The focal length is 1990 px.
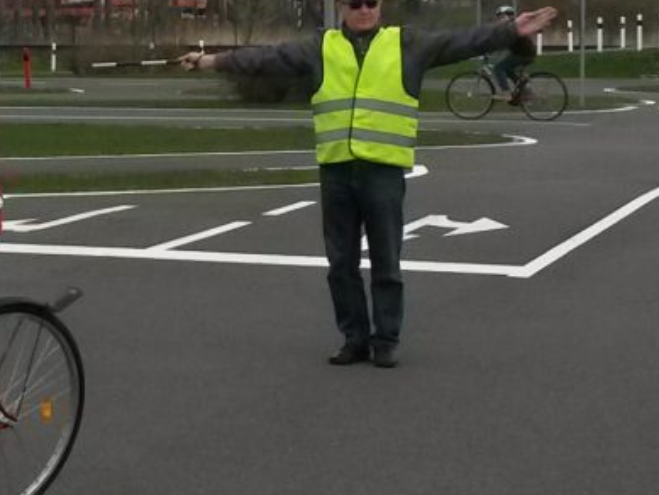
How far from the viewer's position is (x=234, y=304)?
11.1m

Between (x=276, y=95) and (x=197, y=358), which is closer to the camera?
(x=197, y=358)

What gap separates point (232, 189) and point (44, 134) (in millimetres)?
9220

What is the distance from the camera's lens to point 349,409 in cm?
811

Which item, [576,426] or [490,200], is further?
[490,200]

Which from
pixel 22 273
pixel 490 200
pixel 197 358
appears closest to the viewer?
pixel 197 358

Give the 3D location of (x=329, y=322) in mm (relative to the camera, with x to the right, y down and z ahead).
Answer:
(-1, 394, 10444)

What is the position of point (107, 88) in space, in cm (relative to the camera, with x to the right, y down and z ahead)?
(-521, -372, 4638)

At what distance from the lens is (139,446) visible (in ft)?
23.9

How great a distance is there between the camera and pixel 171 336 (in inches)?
389

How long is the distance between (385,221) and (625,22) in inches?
2337

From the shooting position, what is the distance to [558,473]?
6947 mm

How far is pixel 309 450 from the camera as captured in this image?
287 inches

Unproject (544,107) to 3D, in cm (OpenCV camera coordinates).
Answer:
(359, -234, 3348)

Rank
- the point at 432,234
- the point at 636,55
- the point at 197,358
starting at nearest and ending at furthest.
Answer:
the point at 197,358 < the point at 432,234 < the point at 636,55

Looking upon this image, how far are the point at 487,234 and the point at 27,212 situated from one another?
391cm

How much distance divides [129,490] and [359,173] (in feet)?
9.82

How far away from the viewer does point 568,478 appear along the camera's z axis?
6867 millimetres

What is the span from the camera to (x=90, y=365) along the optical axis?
899cm

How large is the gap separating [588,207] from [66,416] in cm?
1125

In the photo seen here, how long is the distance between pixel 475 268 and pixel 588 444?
5.39 m

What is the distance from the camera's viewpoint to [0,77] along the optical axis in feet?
182

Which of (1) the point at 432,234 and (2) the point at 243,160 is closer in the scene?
(1) the point at 432,234
